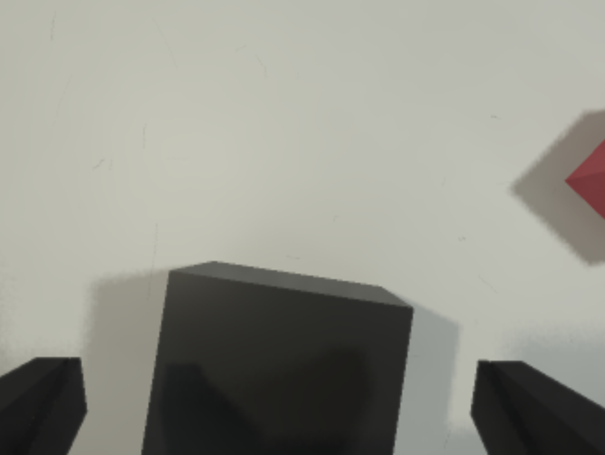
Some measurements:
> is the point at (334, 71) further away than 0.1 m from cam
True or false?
True.
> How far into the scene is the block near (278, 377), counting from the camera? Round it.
Around 16 cm.
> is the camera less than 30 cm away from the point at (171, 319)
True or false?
True.
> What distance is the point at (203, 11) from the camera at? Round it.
Around 24 cm.
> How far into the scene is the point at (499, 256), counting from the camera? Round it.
Around 24 cm.
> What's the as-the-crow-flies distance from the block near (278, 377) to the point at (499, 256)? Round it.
Around 11 cm.
